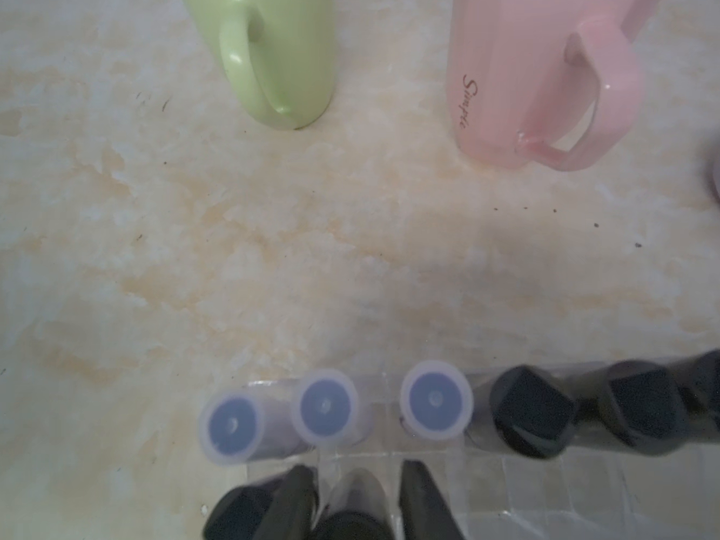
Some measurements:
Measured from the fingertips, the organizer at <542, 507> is 0.116 m away.
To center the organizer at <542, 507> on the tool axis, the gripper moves 0.082 m right and 0.074 m down.
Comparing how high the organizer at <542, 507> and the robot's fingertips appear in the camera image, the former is lower.
